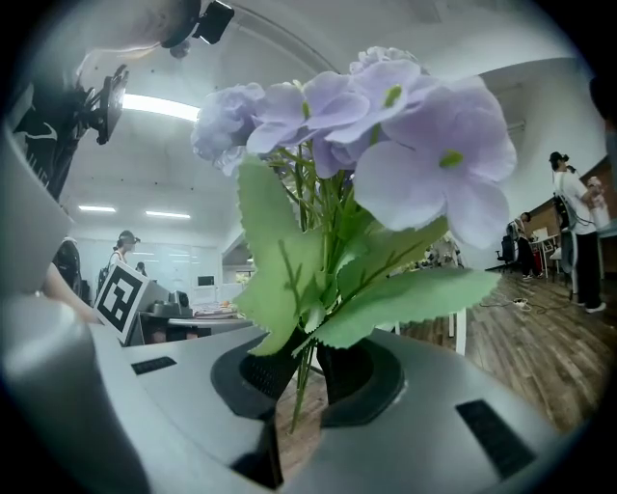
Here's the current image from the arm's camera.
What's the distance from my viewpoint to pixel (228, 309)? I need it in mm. 1318 millimeters
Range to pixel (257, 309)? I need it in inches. 3 inches
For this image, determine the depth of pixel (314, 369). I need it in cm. 125 centimeters
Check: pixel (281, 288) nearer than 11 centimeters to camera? yes
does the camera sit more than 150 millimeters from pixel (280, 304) no
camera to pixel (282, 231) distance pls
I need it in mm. 72 millimeters
